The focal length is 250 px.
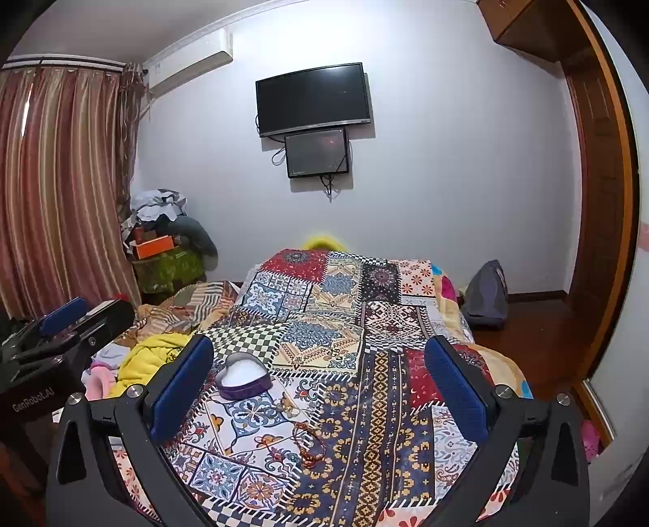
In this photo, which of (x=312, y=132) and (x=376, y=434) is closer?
(x=376, y=434)

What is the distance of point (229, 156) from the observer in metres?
1.602

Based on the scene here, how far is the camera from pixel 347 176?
1.493 meters

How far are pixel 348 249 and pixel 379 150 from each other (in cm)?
68.2

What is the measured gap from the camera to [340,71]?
119.6cm

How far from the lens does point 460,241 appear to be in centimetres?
146.1

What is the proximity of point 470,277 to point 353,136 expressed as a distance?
4.029 ft

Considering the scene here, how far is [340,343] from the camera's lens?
1.620 feet

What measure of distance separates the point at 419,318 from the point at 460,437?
520 mm

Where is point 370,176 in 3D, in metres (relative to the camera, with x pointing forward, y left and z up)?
(1.461, -0.339, 0.567)

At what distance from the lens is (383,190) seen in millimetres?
1473

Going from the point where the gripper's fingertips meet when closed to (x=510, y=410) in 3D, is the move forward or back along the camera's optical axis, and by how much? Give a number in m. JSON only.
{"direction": "back", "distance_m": 0.078}

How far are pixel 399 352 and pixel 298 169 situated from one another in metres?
1.313

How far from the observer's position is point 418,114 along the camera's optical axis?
1247 mm

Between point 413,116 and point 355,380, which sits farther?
point 413,116

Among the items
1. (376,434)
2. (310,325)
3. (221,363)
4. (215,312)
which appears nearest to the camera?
(376,434)

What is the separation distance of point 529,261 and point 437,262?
0.795 m

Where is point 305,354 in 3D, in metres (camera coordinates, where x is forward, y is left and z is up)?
(0.462, 0.020, -0.165)

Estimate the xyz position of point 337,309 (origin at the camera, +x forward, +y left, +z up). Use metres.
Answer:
(0.780, -0.067, -0.131)

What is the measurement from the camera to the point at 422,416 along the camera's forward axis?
28.0 cm

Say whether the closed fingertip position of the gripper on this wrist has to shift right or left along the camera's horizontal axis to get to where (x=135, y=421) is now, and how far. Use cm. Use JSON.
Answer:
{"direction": "left", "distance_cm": 5.5}

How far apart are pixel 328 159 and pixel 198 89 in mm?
1267

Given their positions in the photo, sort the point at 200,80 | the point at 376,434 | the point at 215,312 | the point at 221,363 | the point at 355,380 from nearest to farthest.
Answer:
1. the point at 376,434
2. the point at 355,380
3. the point at 221,363
4. the point at 215,312
5. the point at 200,80

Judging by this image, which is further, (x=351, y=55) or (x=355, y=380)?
(x=351, y=55)

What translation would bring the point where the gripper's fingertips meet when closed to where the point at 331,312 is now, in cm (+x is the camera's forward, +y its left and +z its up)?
(63.9, -4.6, -10.0)

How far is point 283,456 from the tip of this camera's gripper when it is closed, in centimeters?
27.0

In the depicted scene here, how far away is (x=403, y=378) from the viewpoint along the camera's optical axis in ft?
1.276
